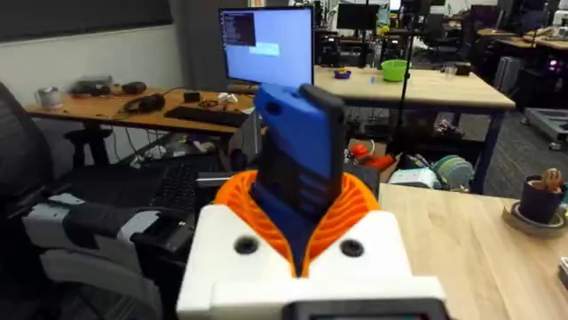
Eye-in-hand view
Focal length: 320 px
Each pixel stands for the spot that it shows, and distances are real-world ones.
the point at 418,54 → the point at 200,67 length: 4445 millimetres
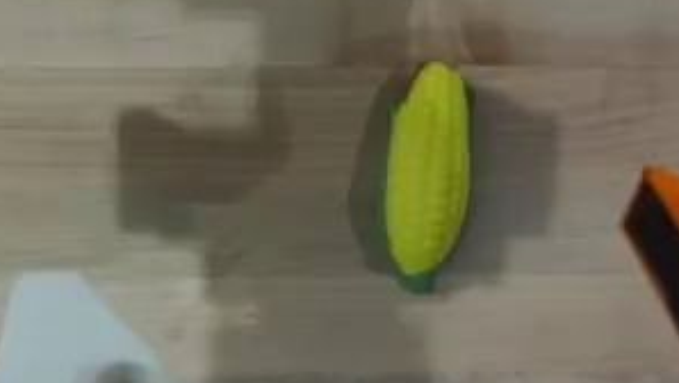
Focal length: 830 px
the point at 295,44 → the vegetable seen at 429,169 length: 81 millimetres
